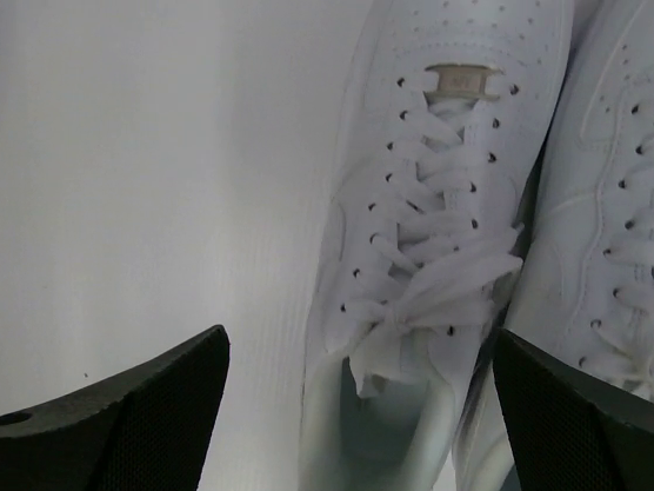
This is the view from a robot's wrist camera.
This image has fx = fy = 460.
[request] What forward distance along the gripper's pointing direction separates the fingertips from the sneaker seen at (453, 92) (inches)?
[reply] 3.2 inches
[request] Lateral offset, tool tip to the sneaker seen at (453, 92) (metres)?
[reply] Right 0.034 metres
